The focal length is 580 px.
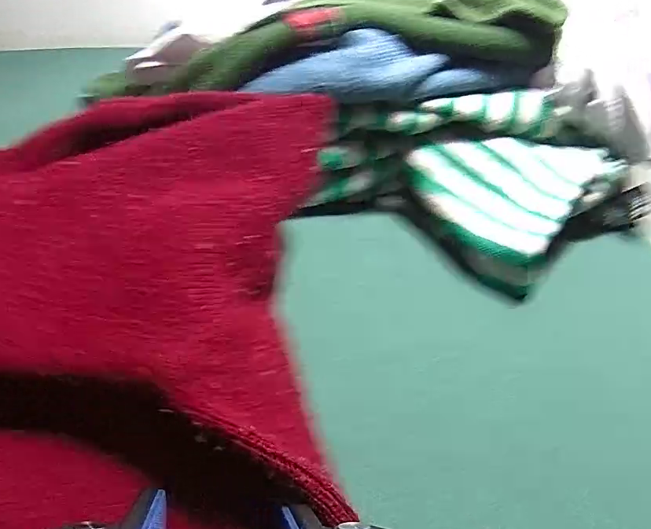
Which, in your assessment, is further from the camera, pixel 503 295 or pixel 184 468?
pixel 503 295

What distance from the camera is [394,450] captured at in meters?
0.209

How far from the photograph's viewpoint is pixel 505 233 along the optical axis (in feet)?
0.967

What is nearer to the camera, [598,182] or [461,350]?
[461,350]

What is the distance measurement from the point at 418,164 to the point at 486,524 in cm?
19.6

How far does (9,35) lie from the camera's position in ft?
1.726

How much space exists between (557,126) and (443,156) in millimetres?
79

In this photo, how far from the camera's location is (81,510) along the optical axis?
0.432 feet

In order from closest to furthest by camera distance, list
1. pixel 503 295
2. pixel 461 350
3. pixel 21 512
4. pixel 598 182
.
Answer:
pixel 21 512 < pixel 461 350 < pixel 503 295 < pixel 598 182

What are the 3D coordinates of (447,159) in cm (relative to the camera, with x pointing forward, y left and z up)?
(32.0, -6.9, 5.9)

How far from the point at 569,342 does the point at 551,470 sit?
0.082 metres

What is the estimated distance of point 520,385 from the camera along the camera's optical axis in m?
0.247

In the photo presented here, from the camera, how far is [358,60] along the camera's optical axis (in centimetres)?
29.3

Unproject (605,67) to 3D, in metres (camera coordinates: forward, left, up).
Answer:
(0.326, -0.179, 0.128)

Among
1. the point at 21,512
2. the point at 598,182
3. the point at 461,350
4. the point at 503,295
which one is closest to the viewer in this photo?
the point at 21,512

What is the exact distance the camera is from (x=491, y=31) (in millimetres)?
309

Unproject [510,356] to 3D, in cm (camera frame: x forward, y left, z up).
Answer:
(26.1, -8.7, -4.0)

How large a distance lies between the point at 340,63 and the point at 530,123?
0.382 ft

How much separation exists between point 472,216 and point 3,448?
24.6 centimetres

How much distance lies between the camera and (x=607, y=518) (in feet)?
0.651

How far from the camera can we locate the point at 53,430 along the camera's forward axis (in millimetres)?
145

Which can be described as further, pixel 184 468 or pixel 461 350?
pixel 461 350

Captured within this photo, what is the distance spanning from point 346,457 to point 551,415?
9.8 centimetres
